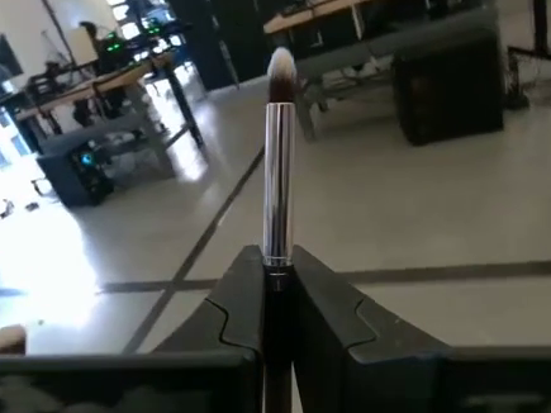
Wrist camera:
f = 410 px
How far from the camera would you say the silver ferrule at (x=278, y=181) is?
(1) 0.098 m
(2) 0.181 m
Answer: 1
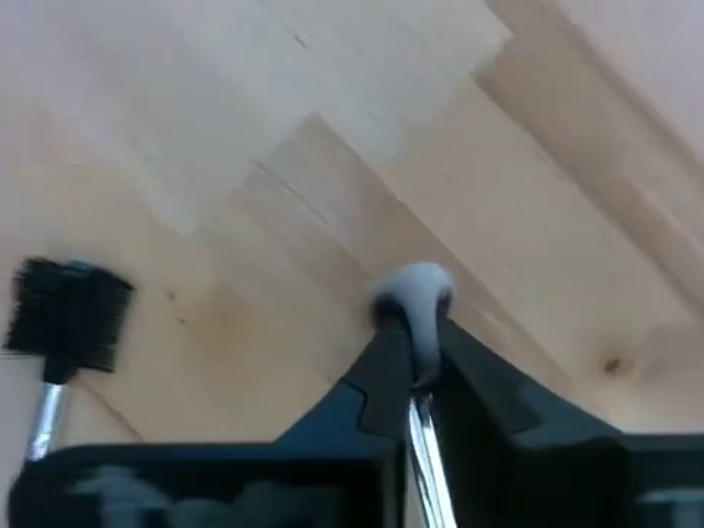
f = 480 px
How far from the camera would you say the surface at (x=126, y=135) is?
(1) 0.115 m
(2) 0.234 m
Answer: 1
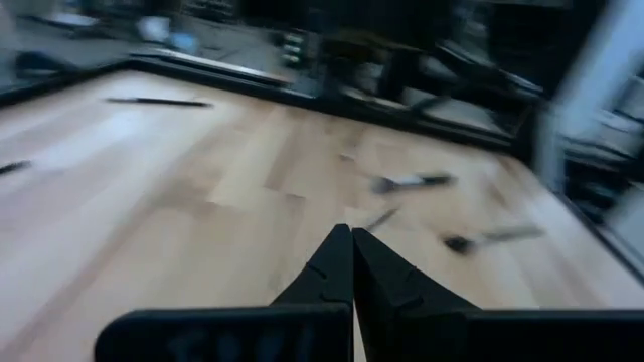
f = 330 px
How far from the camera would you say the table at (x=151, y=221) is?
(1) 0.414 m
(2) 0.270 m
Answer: 2
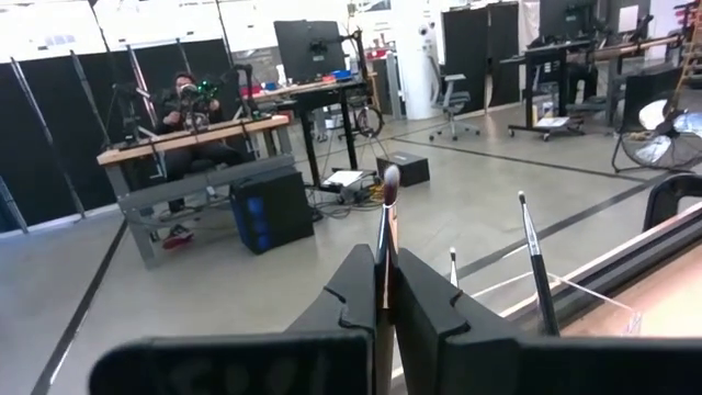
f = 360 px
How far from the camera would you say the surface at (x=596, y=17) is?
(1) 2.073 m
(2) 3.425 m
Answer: 2
